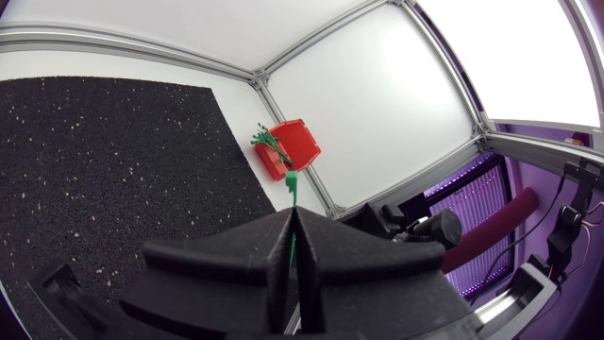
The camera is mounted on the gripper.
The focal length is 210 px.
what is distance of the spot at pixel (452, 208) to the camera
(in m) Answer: 2.107 m
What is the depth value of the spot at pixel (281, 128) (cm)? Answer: 66.6 cm
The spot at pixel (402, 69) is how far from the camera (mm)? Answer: 728 mm
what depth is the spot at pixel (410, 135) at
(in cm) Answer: 76.3 cm
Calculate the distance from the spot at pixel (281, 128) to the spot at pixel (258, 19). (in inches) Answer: 14.3 in
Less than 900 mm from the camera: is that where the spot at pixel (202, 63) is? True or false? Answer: true
